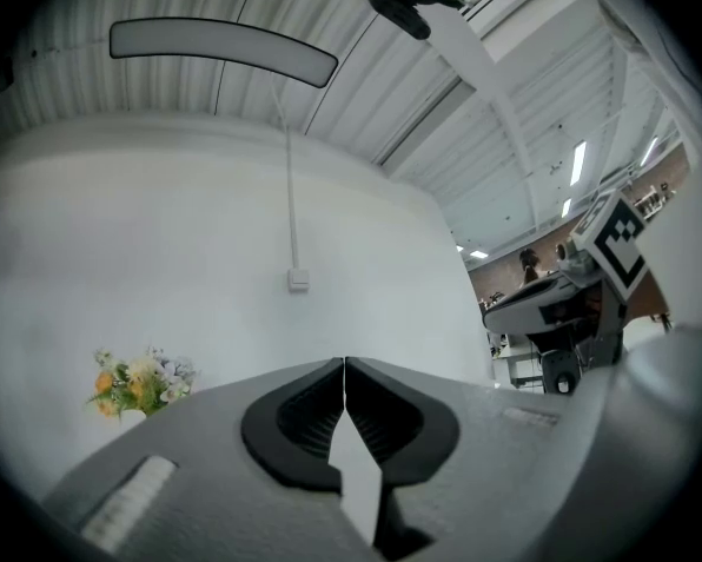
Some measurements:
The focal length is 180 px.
1. Q: distance between pixel 484,145 and pixel 392,324?
(1) 27 cm
(2) 237 cm
(3) 116 cm
(4) 56 cm
(2) 237 cm
2. So how far away from us is pixel 467,154 in this picture?
(1) 115 cm
(2) 165 cm
(2) 165 cm
3. Who's closer to the camera, pixel 213,269 or pixel 484,363?
(1) pixel 484,363
(2) pixel 213,269
(2) pixel 213,269
4. Please tell me the depth of pixel 451,213 as seen from the camera.
(1) 292 cm
(2) 582 cm
(1) 292 cm
5. between pixel 431,209 and pixel 392,324 which is further from camera
(1) pixel 431,209
(2) pixel 392,324
(1) pixel 431,209
6. camera to pixel 484,145 distance pls
(1) 36 cm
(2) 151 cm
(3) 17 cm
(4) 73 cm
(2) 151 cm
7. Let me check the distance from pixel 431,209 to pixel 213,269.
(1) 231 cm
(2) 148 cm
(1) 231 cm
